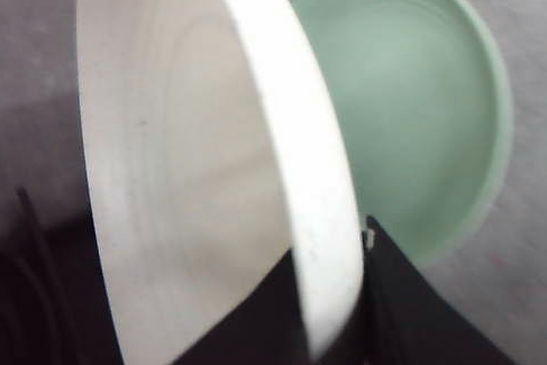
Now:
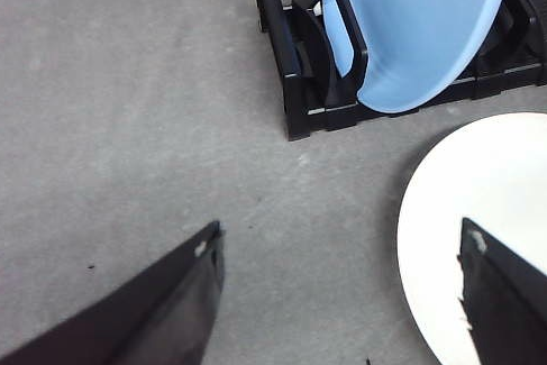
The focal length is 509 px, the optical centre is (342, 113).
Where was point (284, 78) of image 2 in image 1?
out of view
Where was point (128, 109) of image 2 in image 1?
out of view
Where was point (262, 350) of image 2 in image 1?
out of view
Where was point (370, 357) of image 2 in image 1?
out of view
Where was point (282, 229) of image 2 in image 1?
out of view
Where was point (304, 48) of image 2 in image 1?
out of view
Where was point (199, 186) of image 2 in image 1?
out of view
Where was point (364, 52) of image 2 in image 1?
out of view
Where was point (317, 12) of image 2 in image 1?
out of view
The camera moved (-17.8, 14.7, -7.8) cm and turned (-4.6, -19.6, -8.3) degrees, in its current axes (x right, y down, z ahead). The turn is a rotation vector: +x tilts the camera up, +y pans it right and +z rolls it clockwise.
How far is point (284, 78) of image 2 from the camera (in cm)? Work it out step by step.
Match in image 1: out of view, so can't triangulate
Depth by eye ≈ 31.5 cm
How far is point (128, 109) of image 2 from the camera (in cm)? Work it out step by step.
Match in image 1: out of view, so can't triangulate
Depth by eye ≈ 38.7 cm
